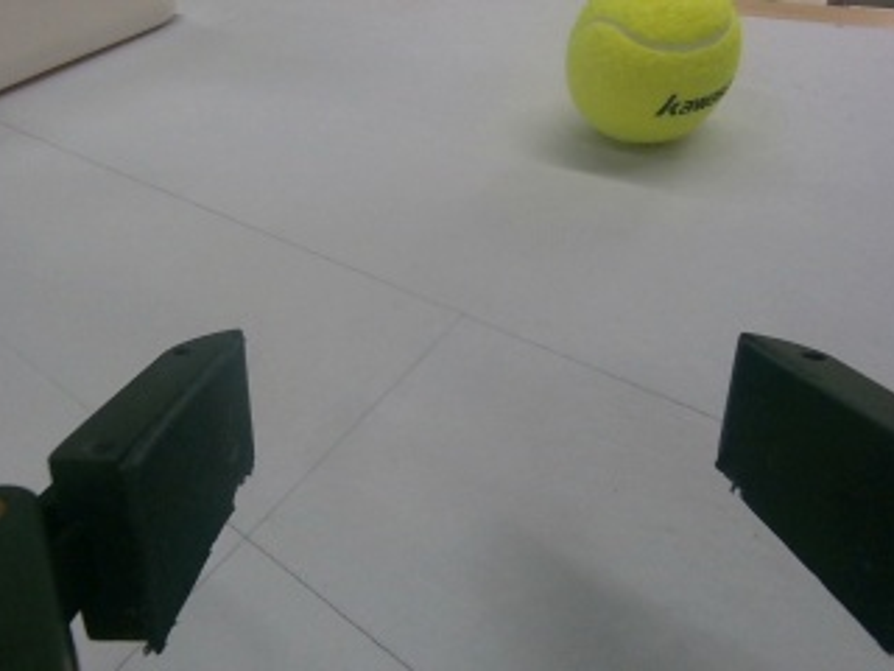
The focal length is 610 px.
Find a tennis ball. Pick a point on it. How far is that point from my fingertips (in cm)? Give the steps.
Where the fingertips would meet: pixel (477, 370), depth ≈ 11.2 cm
Tennis ball: pixel (655, 48), depth ≈ 21.6 cm
Forward = object depth - fingertip depth = 21.6 - 11.2 = 10.4 cm
Right of the fingertips ≈ 7.2 cm
Down from the fingertips ≈ -10.9 cm
Straight-line distance = sqrt(forward^2 + right^2 + down^2) = sqrt(10.4^2 + 7.2^2 + (-10.9)^2) = 16.7 cm
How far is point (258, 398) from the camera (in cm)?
17.8
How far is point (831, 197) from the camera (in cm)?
22.2
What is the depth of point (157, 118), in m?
0.331
